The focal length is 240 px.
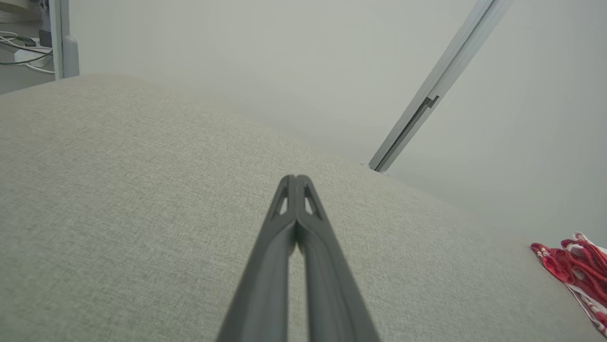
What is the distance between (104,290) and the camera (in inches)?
6.09

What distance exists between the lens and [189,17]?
0.623 m

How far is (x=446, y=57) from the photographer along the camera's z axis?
1.955 feet

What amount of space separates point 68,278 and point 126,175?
104mm

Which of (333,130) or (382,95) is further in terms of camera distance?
(333,130)

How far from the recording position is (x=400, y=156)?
75.8 cm

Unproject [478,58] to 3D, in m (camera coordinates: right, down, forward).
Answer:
(0.432, -0.279, 0.586)

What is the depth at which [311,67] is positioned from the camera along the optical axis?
0.652 m

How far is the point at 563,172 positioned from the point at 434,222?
665mm

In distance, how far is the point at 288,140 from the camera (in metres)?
0.428

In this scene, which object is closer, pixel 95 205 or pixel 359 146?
pixel 95 205

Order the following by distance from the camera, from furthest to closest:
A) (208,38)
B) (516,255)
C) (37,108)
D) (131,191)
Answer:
1. (208,38)
2. (516,255)
3. (37,108)
4. (131,191)

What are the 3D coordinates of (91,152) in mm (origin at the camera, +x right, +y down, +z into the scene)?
(-212, -18, 236)

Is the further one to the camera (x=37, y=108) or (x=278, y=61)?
(x=278, y=61)

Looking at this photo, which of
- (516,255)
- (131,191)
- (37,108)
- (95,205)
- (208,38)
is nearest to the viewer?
(95,205)

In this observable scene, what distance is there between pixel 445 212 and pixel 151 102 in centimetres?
52.1

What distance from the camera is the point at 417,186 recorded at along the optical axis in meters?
0.804

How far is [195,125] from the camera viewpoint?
1.144 feet

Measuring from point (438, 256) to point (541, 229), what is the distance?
0.834m

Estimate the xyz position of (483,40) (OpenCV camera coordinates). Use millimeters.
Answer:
(431, -313, 564)

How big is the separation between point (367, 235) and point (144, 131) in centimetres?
29.7

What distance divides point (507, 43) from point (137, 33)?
970 mm

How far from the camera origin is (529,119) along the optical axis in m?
0.641
